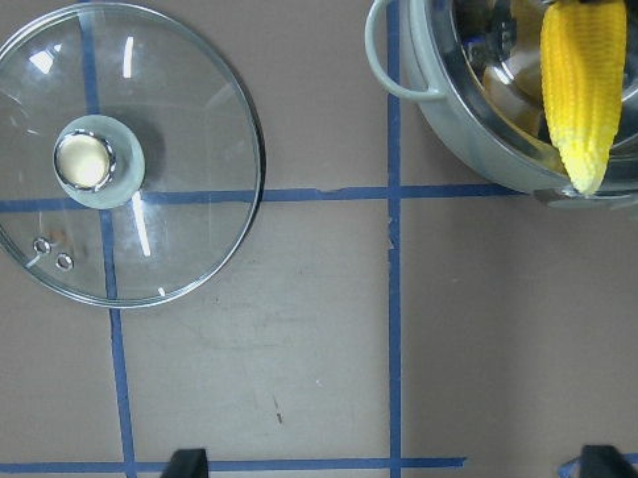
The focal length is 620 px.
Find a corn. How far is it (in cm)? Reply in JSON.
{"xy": [584, 33], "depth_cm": 32.7}
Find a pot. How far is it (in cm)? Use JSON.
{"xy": [509, 150], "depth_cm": 36.4}
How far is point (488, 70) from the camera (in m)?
0.436
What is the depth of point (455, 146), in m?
0.422
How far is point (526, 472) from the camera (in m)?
0.553
